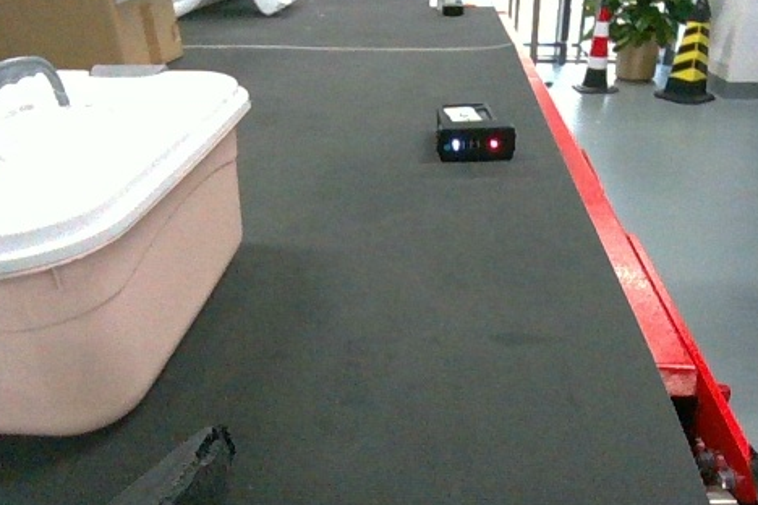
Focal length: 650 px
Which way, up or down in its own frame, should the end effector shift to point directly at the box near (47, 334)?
You'd move down.
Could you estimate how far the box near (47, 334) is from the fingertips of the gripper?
It's 317 millimetres.
